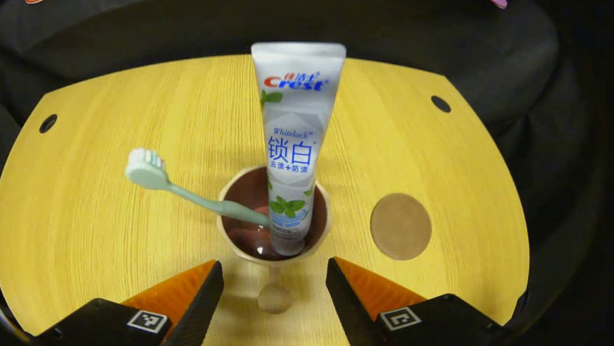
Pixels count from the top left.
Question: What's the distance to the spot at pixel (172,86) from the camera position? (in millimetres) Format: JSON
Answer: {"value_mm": 331}

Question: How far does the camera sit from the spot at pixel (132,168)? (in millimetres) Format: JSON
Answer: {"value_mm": 85}

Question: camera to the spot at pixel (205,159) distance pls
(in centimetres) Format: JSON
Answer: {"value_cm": 26.8}

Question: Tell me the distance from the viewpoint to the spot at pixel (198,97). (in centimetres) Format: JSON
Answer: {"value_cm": 32.5}

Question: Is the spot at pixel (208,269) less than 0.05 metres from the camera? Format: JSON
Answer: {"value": false}

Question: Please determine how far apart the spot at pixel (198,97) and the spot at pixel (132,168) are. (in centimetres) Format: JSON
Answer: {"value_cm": 29.4}

